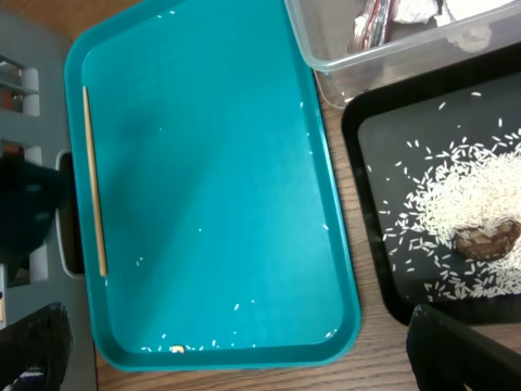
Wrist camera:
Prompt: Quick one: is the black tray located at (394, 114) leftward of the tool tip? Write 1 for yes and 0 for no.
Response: 0

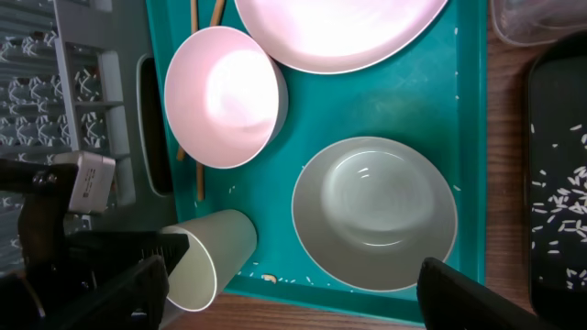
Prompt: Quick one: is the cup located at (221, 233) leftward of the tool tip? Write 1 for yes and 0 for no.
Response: 1

